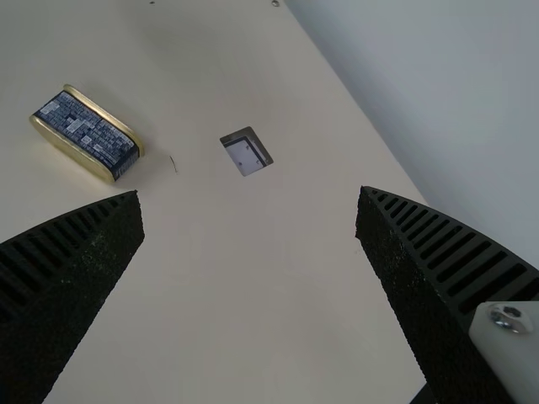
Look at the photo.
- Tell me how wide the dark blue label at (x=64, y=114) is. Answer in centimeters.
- about 3.7 centimeters
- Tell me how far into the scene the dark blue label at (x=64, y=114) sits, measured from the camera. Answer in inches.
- about 13.0 inches
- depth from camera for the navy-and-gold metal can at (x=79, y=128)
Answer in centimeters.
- about 32.9 centimeters
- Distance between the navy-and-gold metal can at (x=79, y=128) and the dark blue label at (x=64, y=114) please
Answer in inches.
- about 0.9 inches
